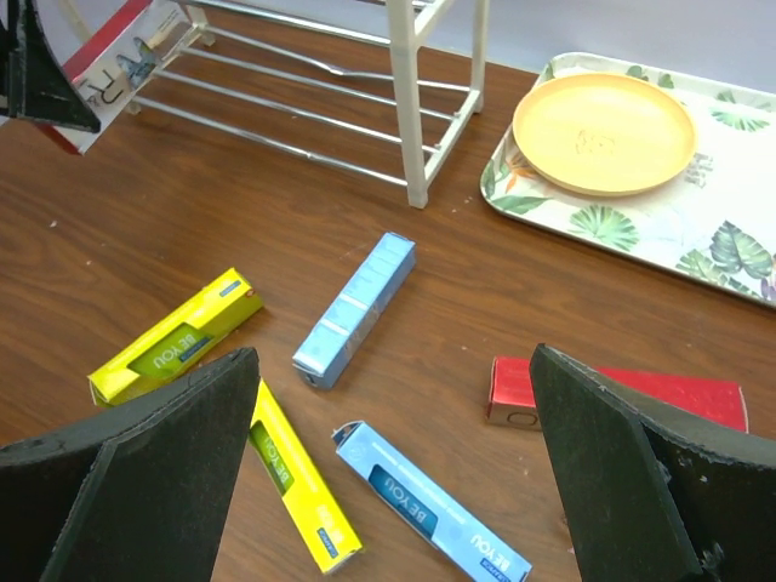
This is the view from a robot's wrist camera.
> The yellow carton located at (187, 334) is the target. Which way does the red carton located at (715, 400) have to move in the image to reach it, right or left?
left
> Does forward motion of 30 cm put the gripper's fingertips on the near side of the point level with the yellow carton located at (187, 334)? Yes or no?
no
